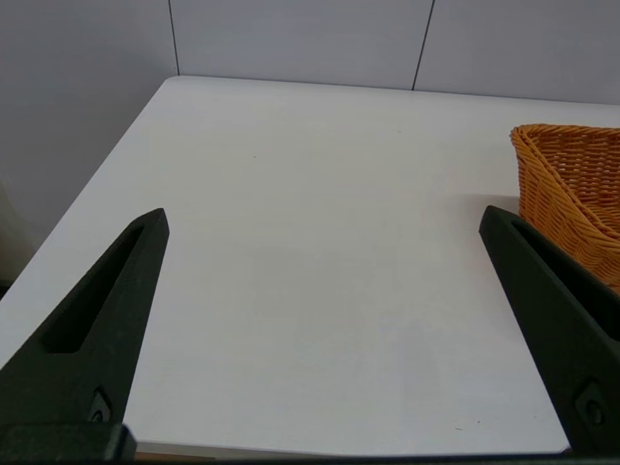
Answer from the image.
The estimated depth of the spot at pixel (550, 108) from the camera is 27.7 inches.
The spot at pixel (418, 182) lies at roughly 19.8 inches from the camera.
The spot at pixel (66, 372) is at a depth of 2.5 inches.
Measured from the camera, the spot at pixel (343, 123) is 23.9 inches away.
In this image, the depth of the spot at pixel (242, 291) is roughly 13.9 inches.
